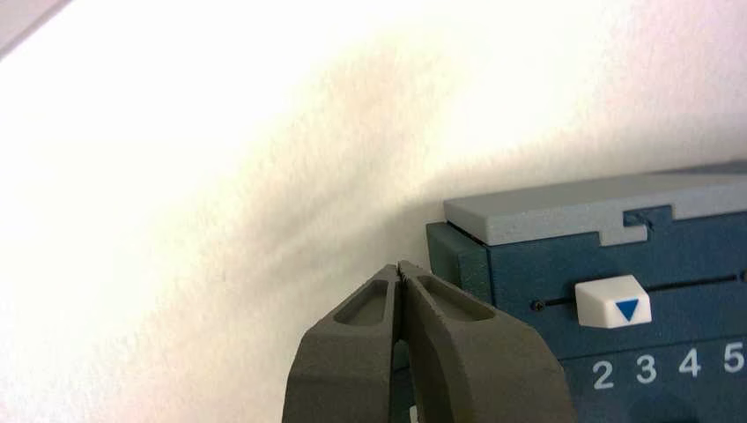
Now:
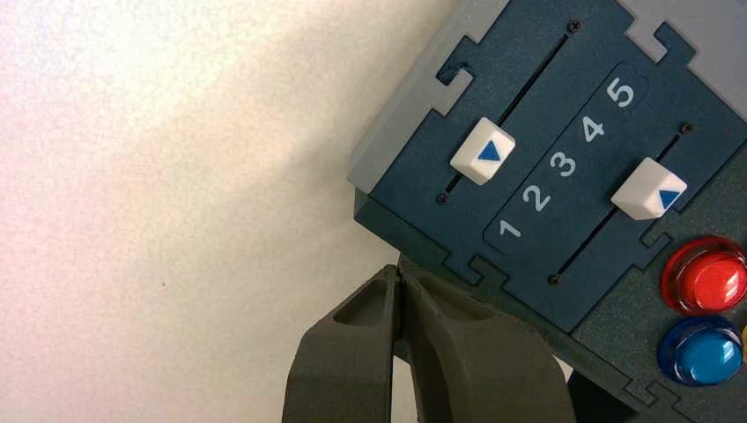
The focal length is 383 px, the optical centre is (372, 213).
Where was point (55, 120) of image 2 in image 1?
out of view
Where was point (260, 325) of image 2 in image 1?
out of view
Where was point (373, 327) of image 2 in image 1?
on the gripper
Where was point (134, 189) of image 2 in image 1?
out of view
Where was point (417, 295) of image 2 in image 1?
on the gripper
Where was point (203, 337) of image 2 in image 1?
out of view
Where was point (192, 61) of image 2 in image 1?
out of view
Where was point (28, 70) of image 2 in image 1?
out of view
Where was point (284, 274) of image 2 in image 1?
out of view
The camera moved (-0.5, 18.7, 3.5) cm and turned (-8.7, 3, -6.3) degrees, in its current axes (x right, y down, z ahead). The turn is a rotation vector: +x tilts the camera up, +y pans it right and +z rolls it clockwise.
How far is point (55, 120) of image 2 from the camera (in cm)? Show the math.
In image 1: out of view, so can't triangulate
Depth ~ 20.5 cm
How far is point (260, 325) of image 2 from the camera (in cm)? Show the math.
In image 1: out of view, so can't triangulate
Depth ~ 24.0 cm
